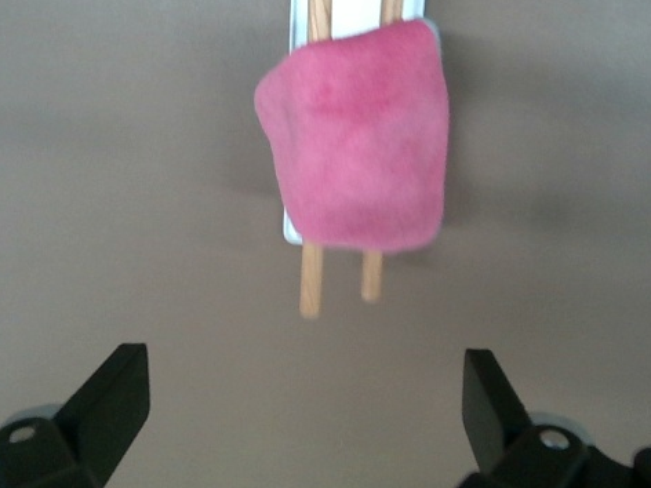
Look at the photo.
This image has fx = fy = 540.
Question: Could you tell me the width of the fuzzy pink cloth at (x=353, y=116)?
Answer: Probably around 12.0 centimetres.

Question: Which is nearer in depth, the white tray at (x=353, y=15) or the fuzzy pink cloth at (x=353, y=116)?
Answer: The fuzzy pink cloth, I think.

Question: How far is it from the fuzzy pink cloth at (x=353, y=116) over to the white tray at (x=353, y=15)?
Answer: My estimate is 14.0 centimetres.

